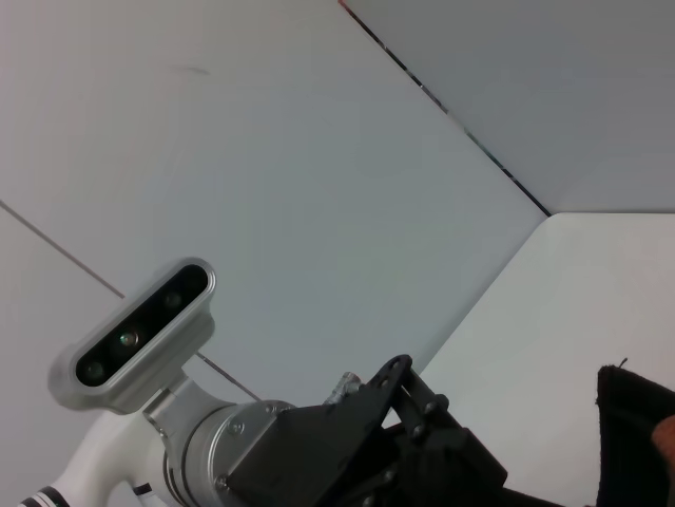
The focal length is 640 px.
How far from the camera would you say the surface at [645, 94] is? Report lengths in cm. 51.5
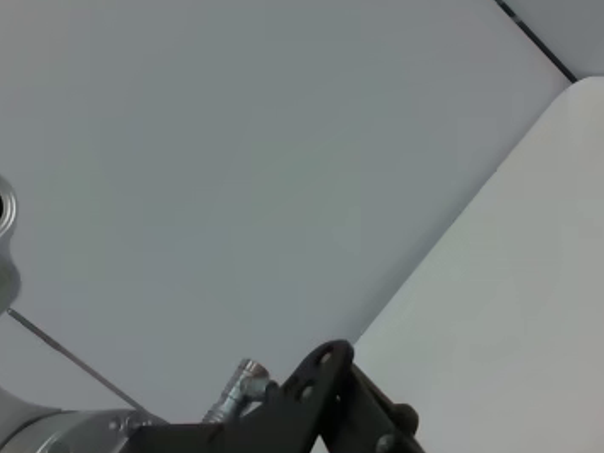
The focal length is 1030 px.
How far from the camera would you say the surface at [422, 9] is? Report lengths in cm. 76.4
